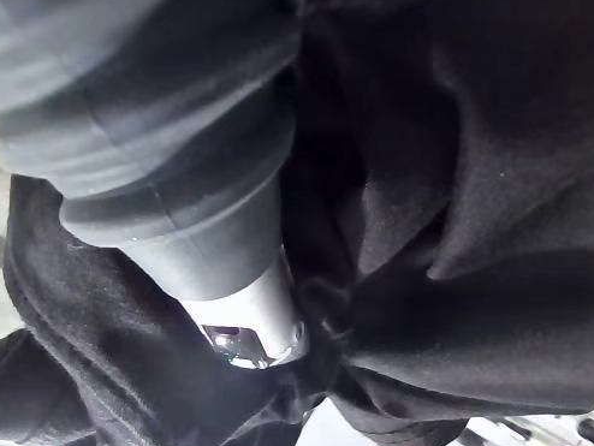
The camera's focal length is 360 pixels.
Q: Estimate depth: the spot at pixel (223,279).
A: about 6.7 centimeters
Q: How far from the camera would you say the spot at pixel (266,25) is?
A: about 4.5 centimeters
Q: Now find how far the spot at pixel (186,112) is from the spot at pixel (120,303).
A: about 4.3 centimeters
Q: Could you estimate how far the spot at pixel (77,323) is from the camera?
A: about 7.2 centimeters
